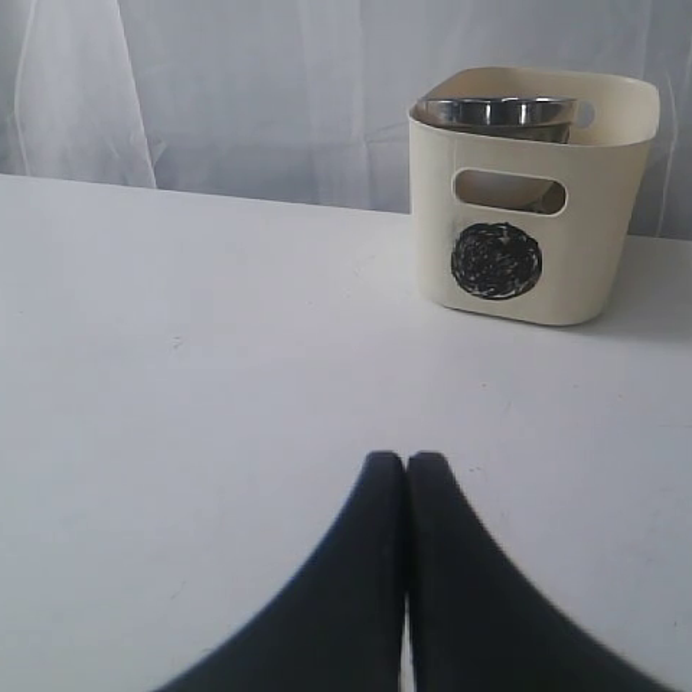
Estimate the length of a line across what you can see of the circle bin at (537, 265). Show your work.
Physical span: about 17.8 cm
Edges: (412, 187), (633, 203)
Span in pixels = sqrt((633 - 412)^2 + (203 - 187)^2) = 222 px
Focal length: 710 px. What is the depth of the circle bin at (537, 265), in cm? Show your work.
Distance from the camera = focal length * physical span / span in pixels = 710 * 17.8 / 222 = 56.9 cm
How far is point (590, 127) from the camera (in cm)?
73.7
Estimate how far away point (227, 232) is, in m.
0.76
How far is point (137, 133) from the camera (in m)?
0.90
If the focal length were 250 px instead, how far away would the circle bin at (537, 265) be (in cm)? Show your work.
Distance from the camera = focal length * physical span / span in pixels = 250 * 17.8 / 222 = 20.0 cm
